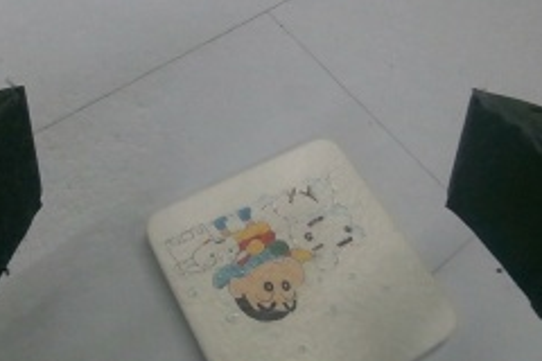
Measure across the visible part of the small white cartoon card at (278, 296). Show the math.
Physical size ≈ 5.7 cm
Edges: (198, 337), (400, 236)
Apparent size = sqrt((400 - 198)^2 + (337 - 236)^2) = 226 px
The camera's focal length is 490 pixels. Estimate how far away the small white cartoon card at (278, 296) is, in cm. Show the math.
Depth = focal length * physical size / apparent size = 490 * 5.7 / 226 = 12.4 cm
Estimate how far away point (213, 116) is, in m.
0.144
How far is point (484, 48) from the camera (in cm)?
16.3
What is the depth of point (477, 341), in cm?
11.9
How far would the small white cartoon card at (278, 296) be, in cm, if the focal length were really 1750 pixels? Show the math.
Depth = focal length * physical size / apparent size = 1750 * 5.7 / 226 = 44.1 cm
